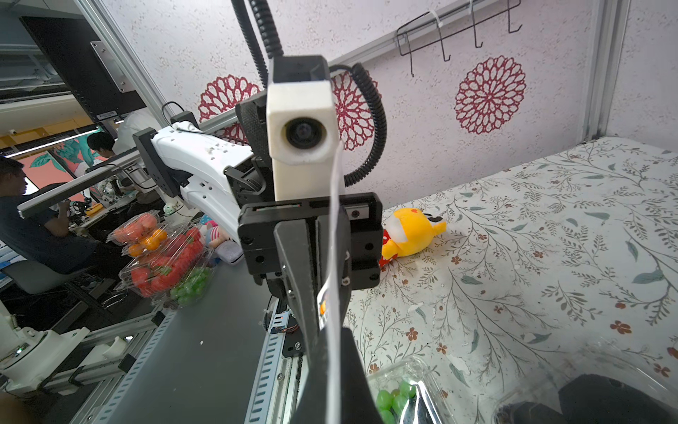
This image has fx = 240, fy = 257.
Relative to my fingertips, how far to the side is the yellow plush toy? 14.2 cm to the right
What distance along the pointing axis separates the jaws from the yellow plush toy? 33.3 cm
